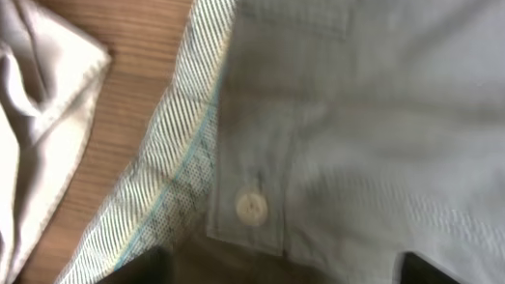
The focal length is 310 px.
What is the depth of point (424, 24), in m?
0.141
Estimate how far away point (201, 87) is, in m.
0.152
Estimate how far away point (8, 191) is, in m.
0.130
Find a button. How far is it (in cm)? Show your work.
Position in the image: (252, 211)
Edges: (252, 191), (252, 225)
Size in pixels = 225 − 191 = 34 px
True size ≈ 1.7 cm
Distance = focal length × true size / size in pixels = 310 × 1.7 / 34 = 15.5 cm
